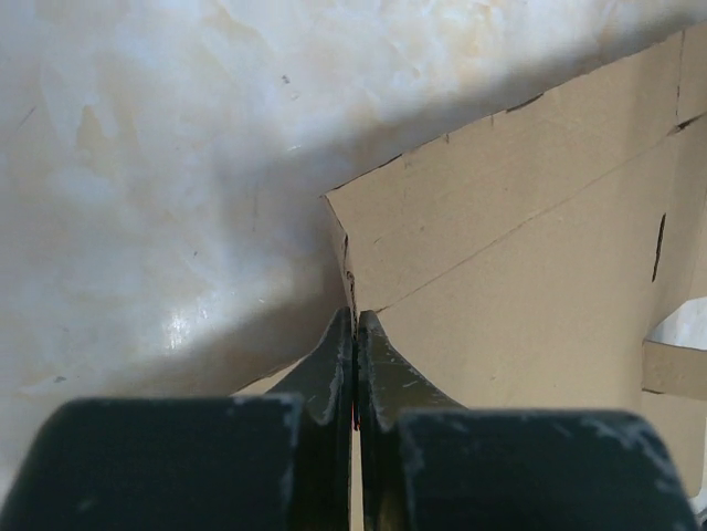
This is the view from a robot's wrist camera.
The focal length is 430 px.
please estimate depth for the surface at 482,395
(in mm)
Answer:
262
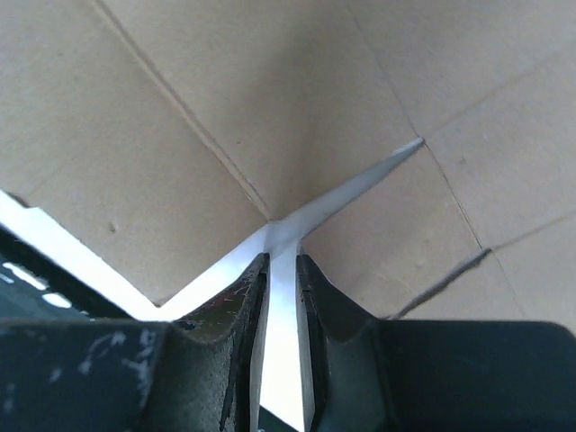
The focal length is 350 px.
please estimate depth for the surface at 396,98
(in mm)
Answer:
127
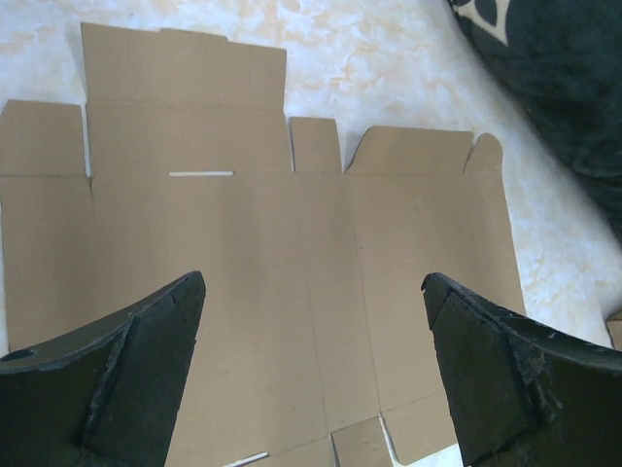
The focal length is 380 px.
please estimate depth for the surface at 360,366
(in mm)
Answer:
383
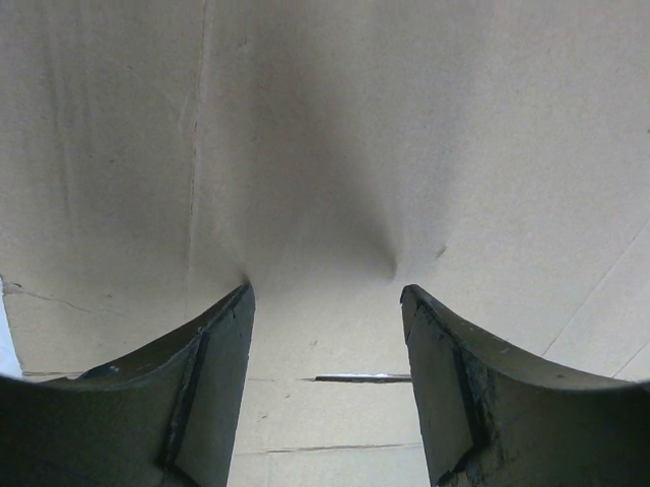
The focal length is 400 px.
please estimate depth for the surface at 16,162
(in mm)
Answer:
112
